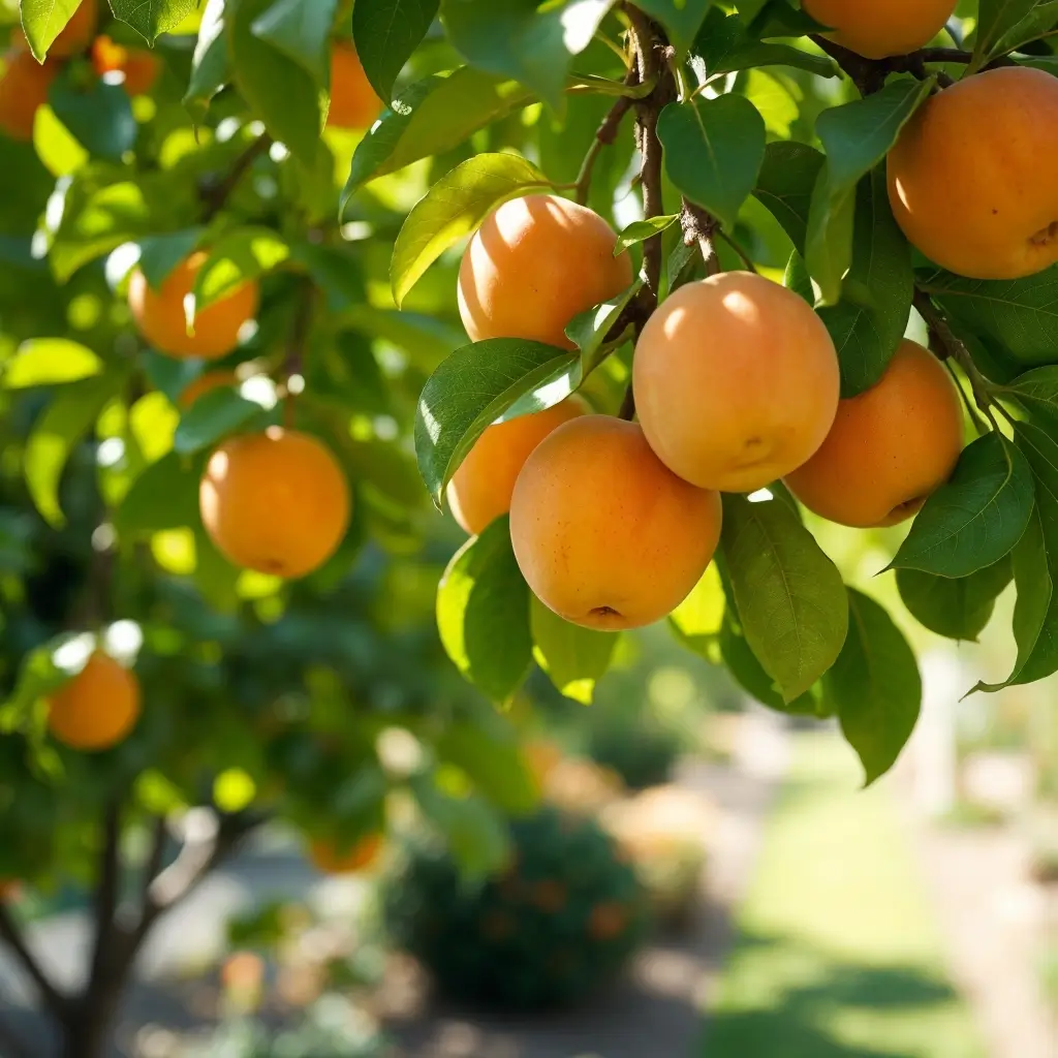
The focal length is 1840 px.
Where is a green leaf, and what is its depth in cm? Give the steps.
Position in the image: (847, 169)
Edge pixels: (825, 303), (890, 83)
Span in the image = sqrt((890 - 825)^2 + (303 - 83)^2) = 229 px
Physical span: about 5.4 cm
Depth = focal length * physical span / span in the image = 1840 * 5.4 / 229 = 43.4 cm
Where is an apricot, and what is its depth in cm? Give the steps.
Position in the image: (735, 382)
Edge pixels: (733, 490), (737, 272)
Span in the image = sqrt((737 - 733)^2 + (490 - 272)^2) = 218 px
Physical span: about 5.1 cm
Depth = focal length * physical span / span in the image = 1840 * 5.1 / 218 = 43.0 cm
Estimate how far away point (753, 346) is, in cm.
43.0
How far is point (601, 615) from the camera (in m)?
0.49
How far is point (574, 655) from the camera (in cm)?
58.1
